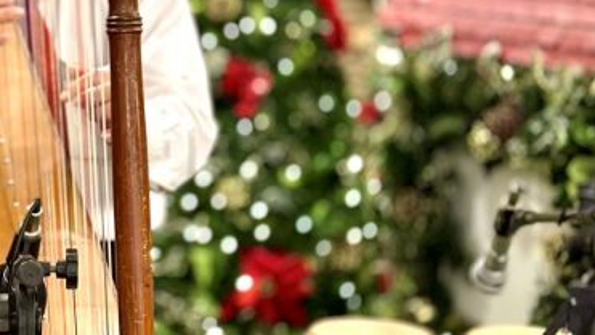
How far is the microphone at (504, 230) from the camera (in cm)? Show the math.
Edges: (522, 188), (476, 287)
Real size across the view ≈ 16.8 cm
Size in the image = sqrt((522 - 476)^2 + (287 - 188)^2) = 109 px
Focal length ≈ 1640 px
Distance from the camera = focal length * real size / size in the image = 1640 * 16.8 / 109 = 252.8 cm
